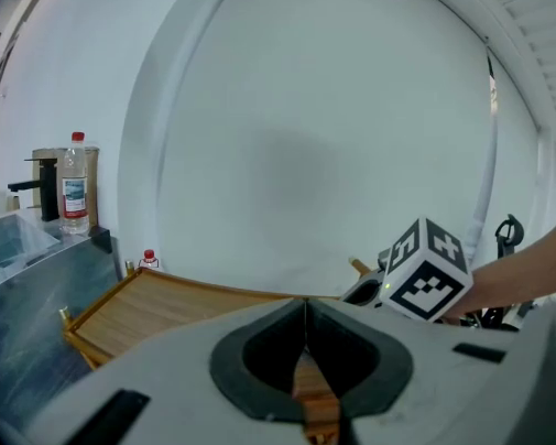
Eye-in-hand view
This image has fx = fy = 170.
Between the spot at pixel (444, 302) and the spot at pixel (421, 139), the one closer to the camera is the spot at pixel (444, 302).
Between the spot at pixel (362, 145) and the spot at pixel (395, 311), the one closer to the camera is the spot at pixel (395, 311).
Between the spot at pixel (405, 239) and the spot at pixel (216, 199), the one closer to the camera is the spot at pixel (405, 239).
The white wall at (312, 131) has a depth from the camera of 0.506 metres.
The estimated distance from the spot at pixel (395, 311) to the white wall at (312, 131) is 0.548 metres.
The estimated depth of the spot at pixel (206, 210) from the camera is 0.554 metres.
